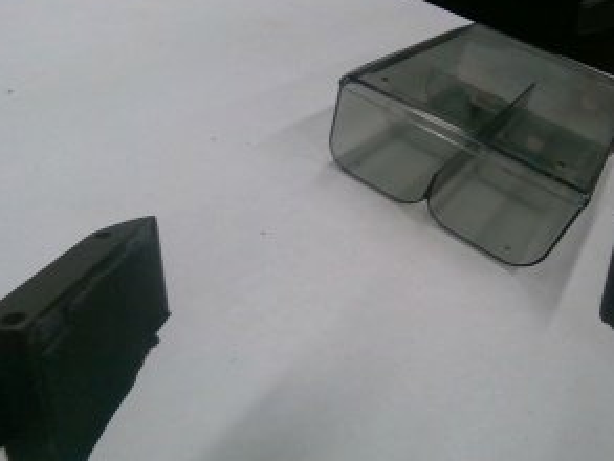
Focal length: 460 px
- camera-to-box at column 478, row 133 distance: 19.6 cm
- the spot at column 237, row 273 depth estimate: 18.1 cm
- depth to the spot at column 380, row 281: 19.0 cm
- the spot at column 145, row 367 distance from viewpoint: 14.6 cm
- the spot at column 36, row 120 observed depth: 23.3 cm
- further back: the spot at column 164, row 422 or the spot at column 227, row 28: The spot at column 227, row 28
